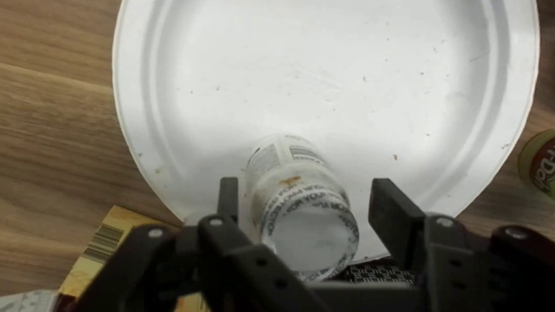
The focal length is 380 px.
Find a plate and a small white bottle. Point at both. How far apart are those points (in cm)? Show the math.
Plate: at (365, 55), depth: about 21.0 cm
Small white bottle: at (305, 224), depth: about 14.6 cm
Gap in the image plane: about 9.2 cm
Depth gap = 21.0 - 14.6 = 6.4 cm
Total distance = sqrt(gap in the image plane^2 + depth gap^2) = sqrt(9.2^2 + 6.4^2) = 11.2 cm
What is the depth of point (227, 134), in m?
0.223
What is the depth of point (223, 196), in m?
0.143
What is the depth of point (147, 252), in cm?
10.6
